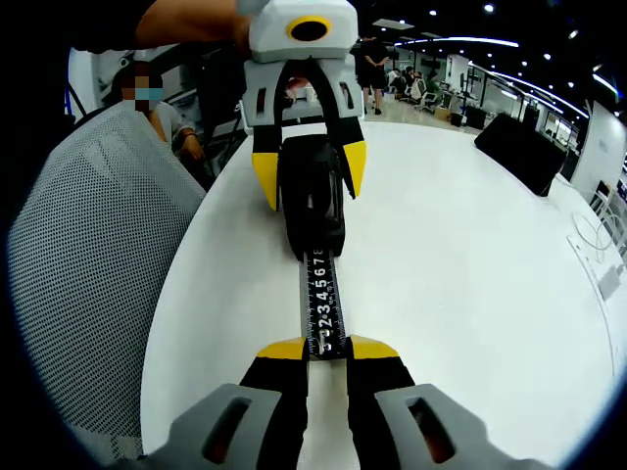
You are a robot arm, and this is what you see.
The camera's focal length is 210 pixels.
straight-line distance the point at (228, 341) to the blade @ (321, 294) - 7.6 cm
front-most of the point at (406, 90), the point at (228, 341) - the point at (228, 341)
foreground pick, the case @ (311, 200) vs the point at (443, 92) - the case @ (311, 200)
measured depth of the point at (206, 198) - 25.3 cm
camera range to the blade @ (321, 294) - 13.6 cm
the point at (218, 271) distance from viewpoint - 16.8 cm
